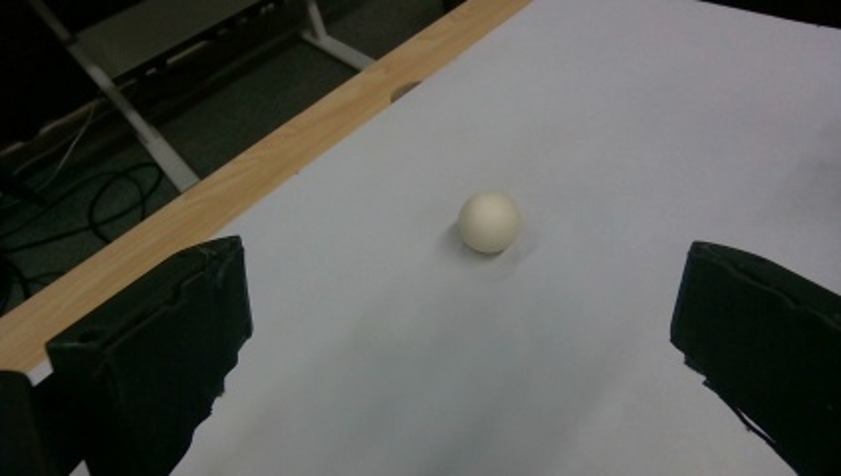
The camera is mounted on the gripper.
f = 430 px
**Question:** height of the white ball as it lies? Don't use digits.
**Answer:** four centimetres

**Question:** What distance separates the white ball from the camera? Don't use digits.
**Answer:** twenty-seven centimetres

